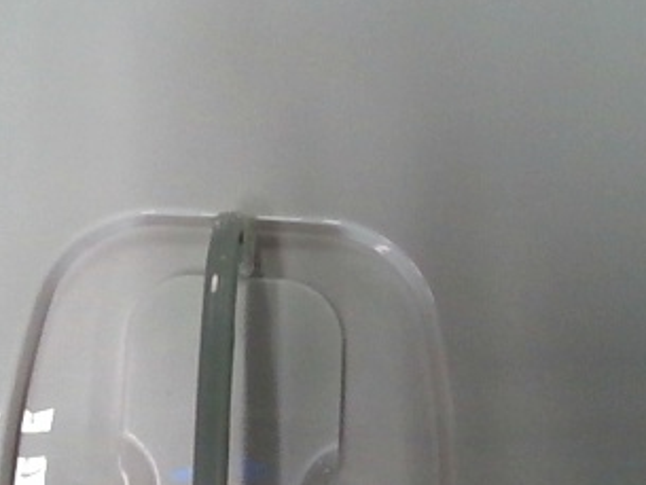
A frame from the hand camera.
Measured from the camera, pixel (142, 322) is 18.2 cm away.
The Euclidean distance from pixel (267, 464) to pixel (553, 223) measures 8.7 cm.
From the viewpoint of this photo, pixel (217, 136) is 19.6 cm away.
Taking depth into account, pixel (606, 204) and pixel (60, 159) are 12.9 cm apart.
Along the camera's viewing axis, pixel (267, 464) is 17.6 cm out.
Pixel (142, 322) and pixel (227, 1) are 8.2 cm apart.
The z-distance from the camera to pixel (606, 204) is 19.9 cm.
